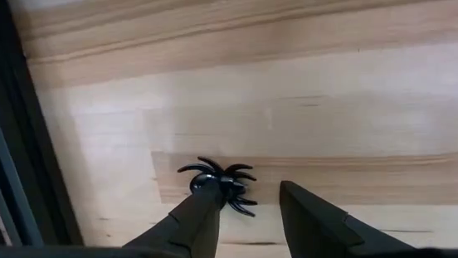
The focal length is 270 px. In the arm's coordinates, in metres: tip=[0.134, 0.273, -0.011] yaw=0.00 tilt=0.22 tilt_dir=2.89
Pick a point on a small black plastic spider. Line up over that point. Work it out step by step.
Small black plastic spider: at (226, 176)
Spot straight below the gripper: (254, 195)
Offset right in the image ≈ -0.011 m
Offset up in the image ≈ 0.009 m
Image right, in the arm's axes = (cos(yaw), sin(yaw)) = (cos(0.00), sin(0.00)) = (1.000, 0.000)
Image up, in the arm's axes = (-sin(yaw), cos(yaw)) = (0.000, 1.000)
Move = offset right · image right + offset up · image up = -0.011 · (1.000, 0.000) + 0.009 · (0.000, 1.000) = (-0.011, 0.009) m
Target = tip + move = (0.134, 0.273) + (-0.011, 0.009) = (0.123, 0.282) m
Distance to move = √((-0.011)² + 0.009²) = 0.014 m
Already lined up (within 0.02 m)? 0.014 < 0.02, so yes
